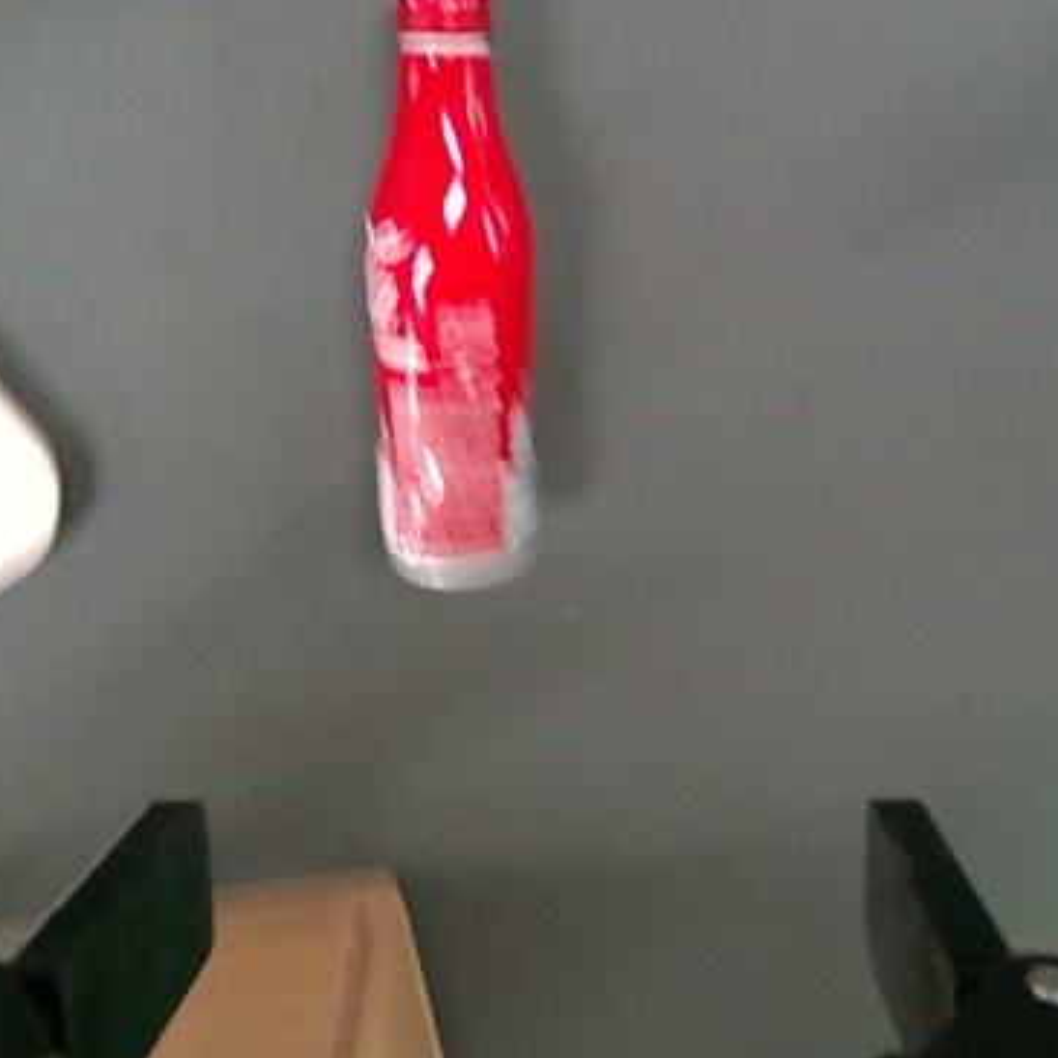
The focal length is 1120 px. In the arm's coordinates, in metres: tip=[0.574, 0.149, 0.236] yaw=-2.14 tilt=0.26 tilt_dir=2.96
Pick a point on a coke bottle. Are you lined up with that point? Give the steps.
Coke bottle: at (450, 221)
Spot straight below the gripper: (497, 377)
Gap right in the picture ≈ -0.011 m
Gap up in the picture ≈ 0.049 m
Picture right, in the arm's axes = (cos(yaw), sin(yaw)) = (cos(-2.14), sin(-2.14)) = (-0.539, -0.842)
Picture up, in the arm's axes = (-sin(yaw), cos(yaw)) = (0.842, -0.539)
Move = gap right · picture right + gap up · picture up = -0.011 · (-0.539, -0.842) + 0.049 · (0.842, -0.539) = (0.047, -0.017) m
Target = tip + move = (0.574, 0.149) + (0.047, -0.017) = (0.621, 0.132) m
Distance to move = √(0.047² + (-0.017)²) = 0.050 m
Lined up (within 0.02 m)? 0.050 ≥ 0.02, so no
